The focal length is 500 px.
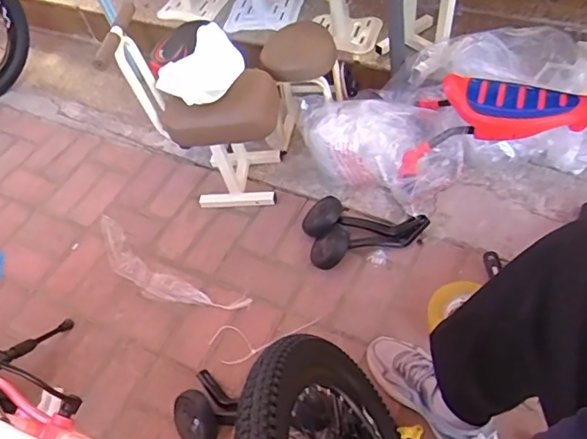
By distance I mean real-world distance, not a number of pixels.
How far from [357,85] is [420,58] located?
199mm

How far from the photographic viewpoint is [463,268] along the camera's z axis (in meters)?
1.12

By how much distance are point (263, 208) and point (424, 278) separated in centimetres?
44.0

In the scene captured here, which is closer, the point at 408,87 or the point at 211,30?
the point at 211,30

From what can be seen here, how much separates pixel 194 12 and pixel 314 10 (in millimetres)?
398

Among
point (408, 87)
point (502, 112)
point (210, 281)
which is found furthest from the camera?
point (408, 87)

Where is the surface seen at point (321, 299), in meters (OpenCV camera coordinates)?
(0.064, 0.179, 1.123)

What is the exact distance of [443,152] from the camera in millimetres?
1119

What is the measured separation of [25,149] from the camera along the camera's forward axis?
1560mm

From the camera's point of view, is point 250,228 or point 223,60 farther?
point 250,228

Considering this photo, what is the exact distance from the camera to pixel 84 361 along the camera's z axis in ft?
3.67

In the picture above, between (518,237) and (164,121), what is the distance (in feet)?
2.69

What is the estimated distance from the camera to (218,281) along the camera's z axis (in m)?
1.18

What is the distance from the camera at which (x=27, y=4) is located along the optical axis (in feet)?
6.05

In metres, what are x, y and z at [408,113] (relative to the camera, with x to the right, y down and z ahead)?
(0.268, -0.248, 1.166)

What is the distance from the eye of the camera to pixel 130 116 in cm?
161.1

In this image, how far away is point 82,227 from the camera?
1328 mm

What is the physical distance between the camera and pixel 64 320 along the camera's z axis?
115.7 centimetres

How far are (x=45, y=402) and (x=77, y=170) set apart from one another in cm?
74.8

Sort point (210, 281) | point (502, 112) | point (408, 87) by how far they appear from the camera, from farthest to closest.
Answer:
point (408, 87) → point (210, 281) → point (502, 112)

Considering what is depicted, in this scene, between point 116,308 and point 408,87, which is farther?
point 408,87

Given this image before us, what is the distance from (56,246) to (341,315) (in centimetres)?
76.2

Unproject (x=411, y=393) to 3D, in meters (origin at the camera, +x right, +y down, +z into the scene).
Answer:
(0.211, 0.310, 0.894)
